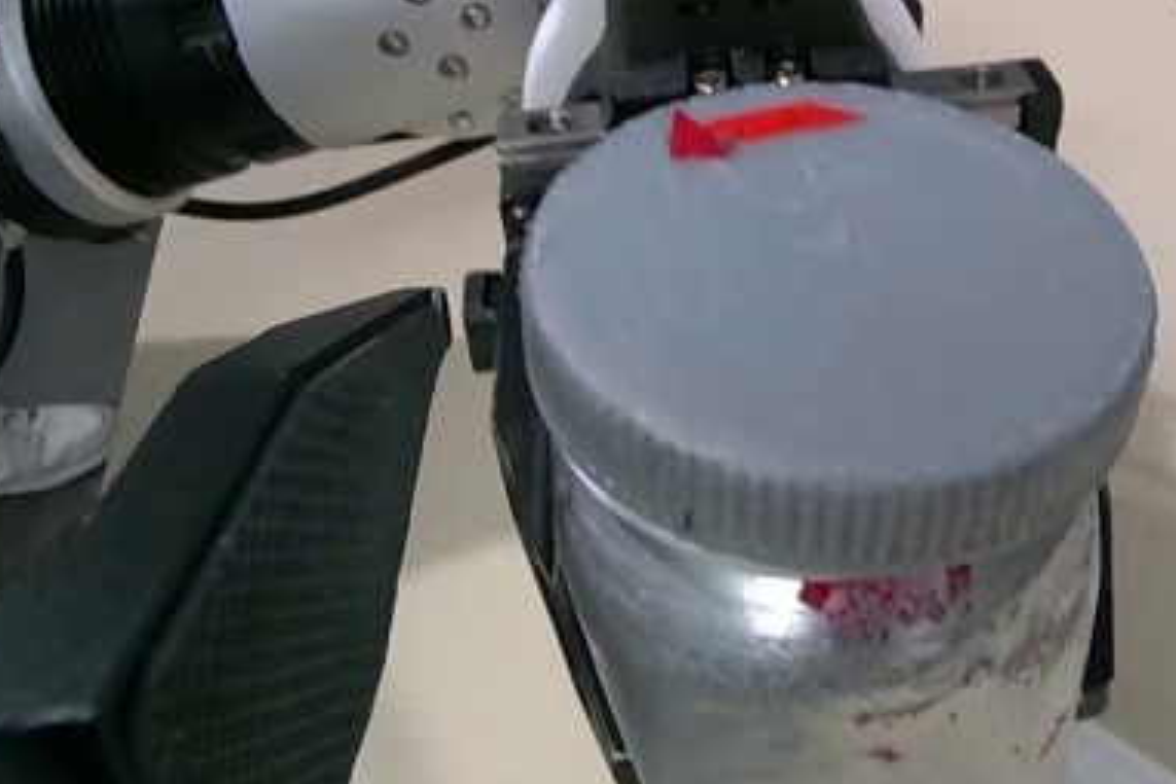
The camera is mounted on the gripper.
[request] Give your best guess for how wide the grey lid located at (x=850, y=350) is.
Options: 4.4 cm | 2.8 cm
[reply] 4.4 cm
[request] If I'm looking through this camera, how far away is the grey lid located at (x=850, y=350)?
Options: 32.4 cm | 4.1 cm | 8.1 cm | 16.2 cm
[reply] 8.1 cm
